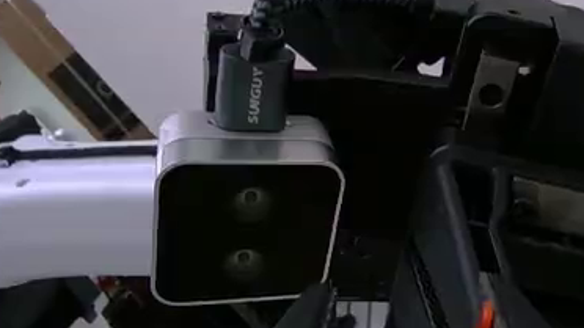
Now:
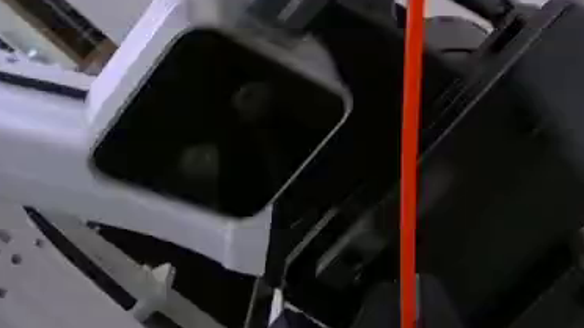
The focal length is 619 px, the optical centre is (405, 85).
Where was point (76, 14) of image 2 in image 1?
[114, 100]
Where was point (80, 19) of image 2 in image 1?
[118, 105]
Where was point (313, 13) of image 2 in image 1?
moved
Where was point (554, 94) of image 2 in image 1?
moved
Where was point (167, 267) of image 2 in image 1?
out of view
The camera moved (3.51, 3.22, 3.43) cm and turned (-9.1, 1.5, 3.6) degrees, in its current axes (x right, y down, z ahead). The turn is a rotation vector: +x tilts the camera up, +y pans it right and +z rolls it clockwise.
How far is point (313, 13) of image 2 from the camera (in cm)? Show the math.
Same point in image 1: it moved, so can't triangulate
Depth ~ 12.4 cm
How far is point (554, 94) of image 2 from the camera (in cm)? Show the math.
Same point in image 1: it moved, so can't triangulate
Depth ~ 12.6 cm
